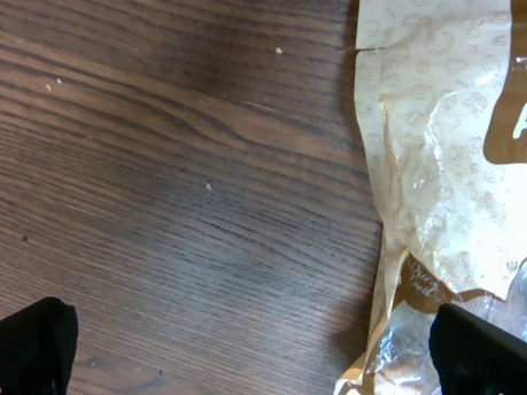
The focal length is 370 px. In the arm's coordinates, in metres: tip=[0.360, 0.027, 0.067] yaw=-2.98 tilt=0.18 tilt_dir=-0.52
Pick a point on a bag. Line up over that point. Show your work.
Bag: at (486, 86)
Spot straight below the gripper: (270, 210)
Error right in the image ≈ 0.066 m
Error up in the image ≈ 0.056 m
Image right, in the arm's axes = (cos(yaw), sin(yaw)) = (cos(-2.98), sin(-2.98)) = (-0.987, -0.161)
Image up, in the arm's axes = (-sin(yaw), cos(yaw)) = (0.161, -0.987)
Move = error right · image right + error up · image up = 0.066 · (-0.987, -0.161) + 0.056 · (0.161, -0.987) = (-0.056, -0.066) m
New position = tip + move = (0.360, 0.027) + (-0.056, -0.066) = (0.304, -0.039) m
Distance to move = √((-0.056)² + (-0.066)²) = 0.087 m
Lined up to begin with (within 0.02 m)? 0.087 ≥ 0.02, so no
